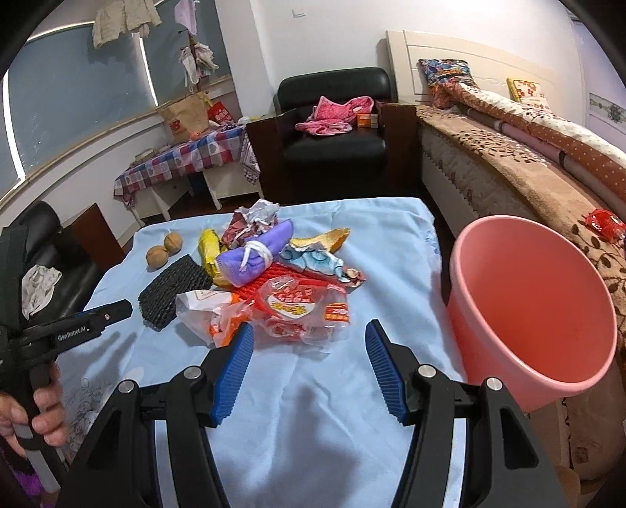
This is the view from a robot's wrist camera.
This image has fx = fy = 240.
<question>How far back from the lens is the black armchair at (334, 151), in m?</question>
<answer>It's roughly 1.170 meters from the lens.</answer>
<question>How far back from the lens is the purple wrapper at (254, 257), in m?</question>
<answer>It's roughly 0.244 meters from the lens.</answer>
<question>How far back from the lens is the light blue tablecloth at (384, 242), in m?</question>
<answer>It's roughly 0.276 meters from the lens.</answer>
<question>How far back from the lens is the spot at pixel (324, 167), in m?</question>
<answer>It's roughly 1.239 meters from the lens.</answer>
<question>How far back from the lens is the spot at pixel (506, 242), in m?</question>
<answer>It's roughly 0.229 meters from the lens.</answer>
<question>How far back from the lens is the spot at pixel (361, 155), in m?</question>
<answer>It's roughly 1.151 meters from the lens.</answer>
